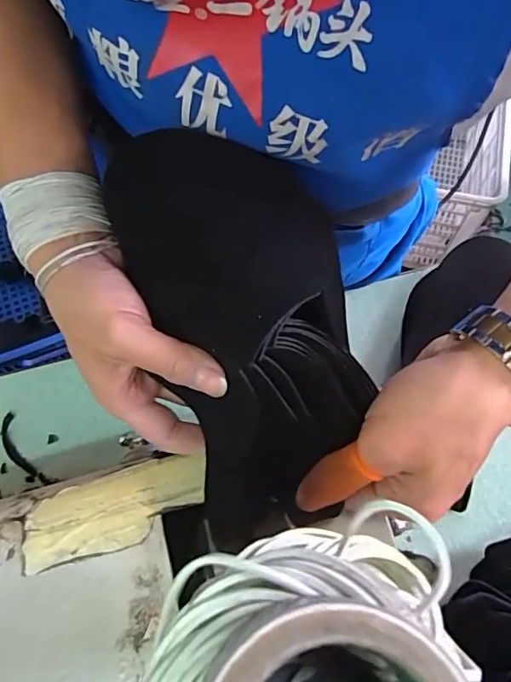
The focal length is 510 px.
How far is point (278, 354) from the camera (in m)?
0.27
